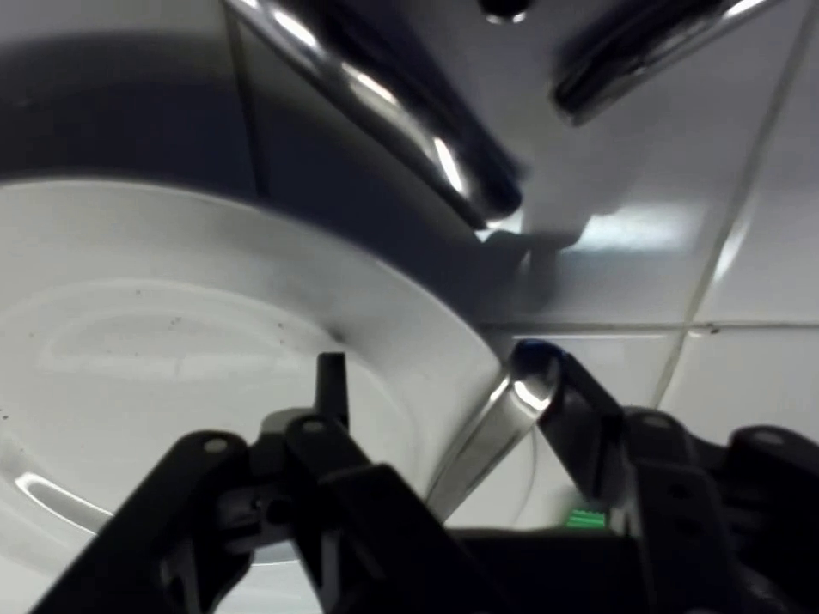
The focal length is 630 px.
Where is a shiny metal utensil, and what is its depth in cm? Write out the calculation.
Position in the image: (391, 91)
Edge pixels: (355, 121), (415, 55)
Apparent size = √((415 - 355)² + (121 - 55)²) = 89 px
Physical size ≈ 1.8 cm
Depth = focal length × physical size / apparent size = 630 × 1.8 / 89 = 12.7 cm
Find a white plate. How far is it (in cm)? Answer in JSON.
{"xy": [66, 320], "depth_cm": 18.0}
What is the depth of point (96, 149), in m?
0.151
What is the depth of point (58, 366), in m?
0.195
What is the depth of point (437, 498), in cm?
20.2
